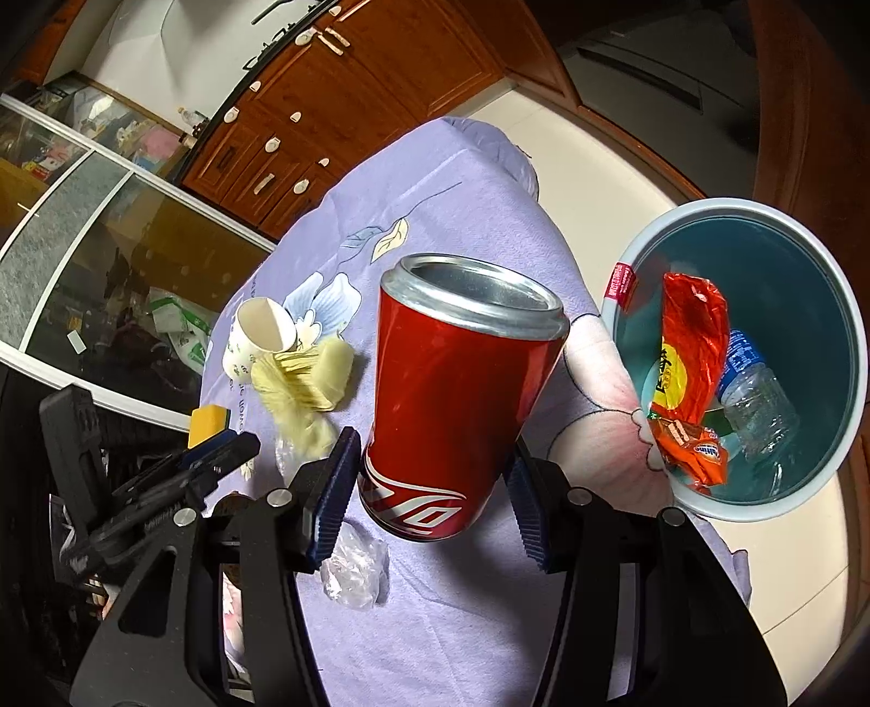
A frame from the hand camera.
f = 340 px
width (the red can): 4.4 centimetres.
